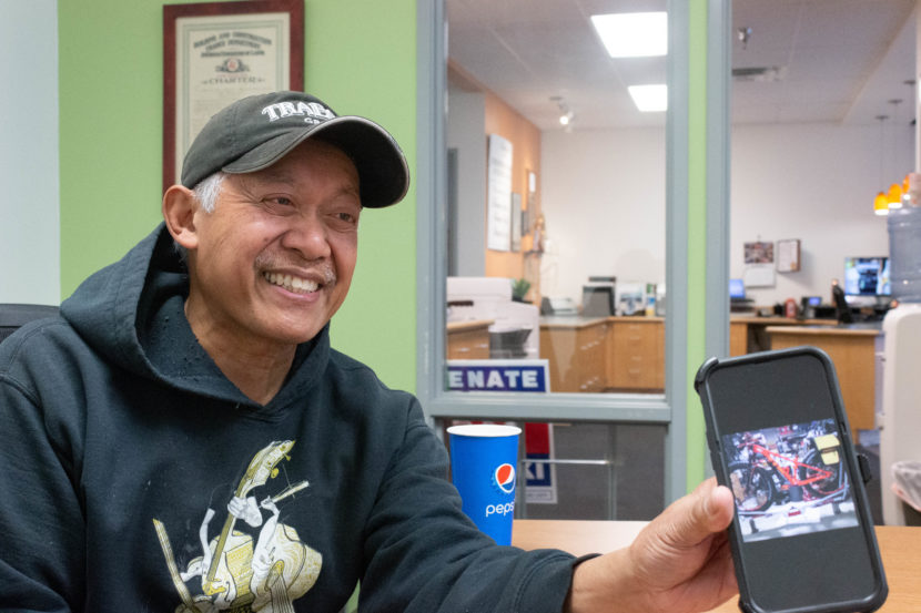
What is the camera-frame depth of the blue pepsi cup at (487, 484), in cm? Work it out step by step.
Edge pixels: (506, 424), (497, 545)
Actual size parallel to the image plane ≈ 18.5 cm
Apparent size = sqrt((506 - 497)^2 + (545 - 424)^2) = 121 px
Focal length ≈ 820 px
Depth = focal length * actual size / apparent size = 820 * 18.5 / 121 = 125.4 cm
